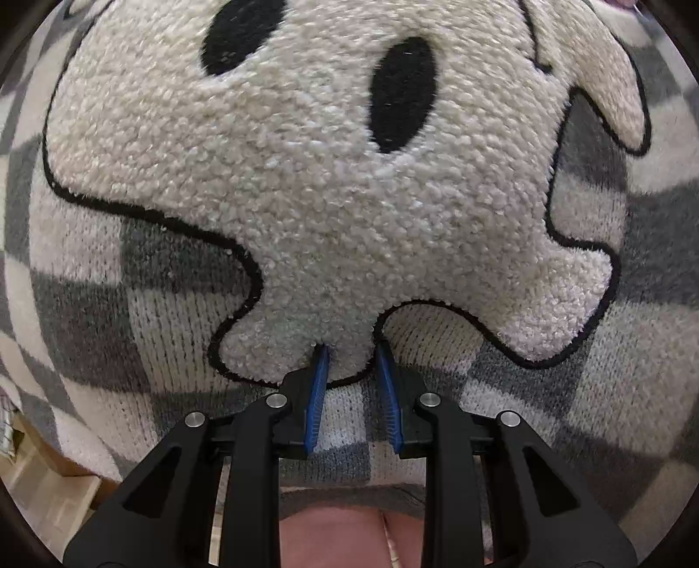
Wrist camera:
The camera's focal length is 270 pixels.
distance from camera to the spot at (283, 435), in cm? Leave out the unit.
6.4
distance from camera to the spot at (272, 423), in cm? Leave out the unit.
6.6
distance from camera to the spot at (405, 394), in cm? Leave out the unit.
7.9
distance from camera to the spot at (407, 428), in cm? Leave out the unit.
6.6
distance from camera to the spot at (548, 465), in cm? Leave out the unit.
4.4
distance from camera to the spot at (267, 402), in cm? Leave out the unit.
7.3
